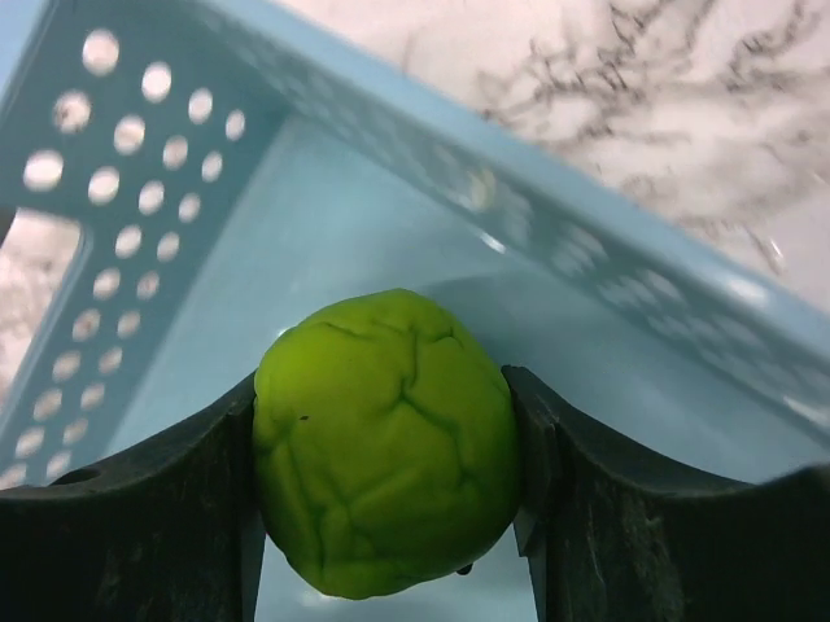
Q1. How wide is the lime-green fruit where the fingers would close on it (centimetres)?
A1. 5.3cm

